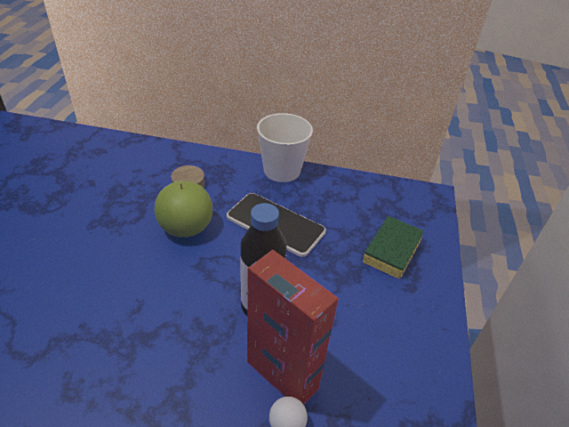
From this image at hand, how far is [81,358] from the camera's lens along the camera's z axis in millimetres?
556

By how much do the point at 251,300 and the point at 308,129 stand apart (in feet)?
1.30

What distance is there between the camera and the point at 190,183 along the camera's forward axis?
683mm

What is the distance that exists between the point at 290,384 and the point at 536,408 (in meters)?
0.50

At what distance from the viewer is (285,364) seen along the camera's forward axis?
1.614ft

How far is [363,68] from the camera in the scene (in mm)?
976

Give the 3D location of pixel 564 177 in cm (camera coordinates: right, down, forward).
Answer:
(118.1, -15.2, 200.7)

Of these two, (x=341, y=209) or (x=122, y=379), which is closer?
(x=122, y=379)

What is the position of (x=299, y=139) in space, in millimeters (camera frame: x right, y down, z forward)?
(25, -128, 821)

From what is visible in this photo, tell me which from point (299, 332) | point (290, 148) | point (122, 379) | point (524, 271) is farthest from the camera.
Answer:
point (524, 271)

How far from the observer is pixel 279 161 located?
2.542 ft

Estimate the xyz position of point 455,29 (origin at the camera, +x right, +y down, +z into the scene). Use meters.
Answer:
(0.319, -0.343, 0.889)

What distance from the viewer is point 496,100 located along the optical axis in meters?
2.46

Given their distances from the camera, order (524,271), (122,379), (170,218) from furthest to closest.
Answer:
(524,271) > (170,218) > (122,379)

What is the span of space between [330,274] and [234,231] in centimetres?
16.0

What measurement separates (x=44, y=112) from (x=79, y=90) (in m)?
1.16

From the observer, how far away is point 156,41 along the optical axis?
1026 millimetres

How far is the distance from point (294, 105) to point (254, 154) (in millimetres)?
250

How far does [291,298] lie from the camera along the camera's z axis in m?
0.42

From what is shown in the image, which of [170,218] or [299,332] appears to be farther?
[170,218]

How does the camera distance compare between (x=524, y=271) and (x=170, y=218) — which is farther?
(x=524, y=271)

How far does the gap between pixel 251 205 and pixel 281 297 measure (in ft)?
1.11

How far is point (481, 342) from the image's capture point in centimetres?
108.3
